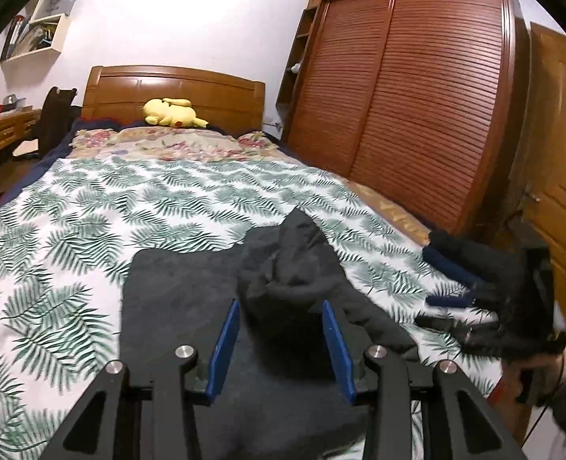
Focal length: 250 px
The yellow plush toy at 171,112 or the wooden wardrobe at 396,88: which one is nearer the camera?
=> The wooden wardrobe.
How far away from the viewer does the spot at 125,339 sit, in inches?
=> 7.9 in.
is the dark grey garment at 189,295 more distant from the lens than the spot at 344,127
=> No.
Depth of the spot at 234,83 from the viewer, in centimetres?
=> 169.6 cm.
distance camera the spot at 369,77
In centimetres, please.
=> 108.5 cm.
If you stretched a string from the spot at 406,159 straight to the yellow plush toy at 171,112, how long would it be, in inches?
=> 55.7 in.
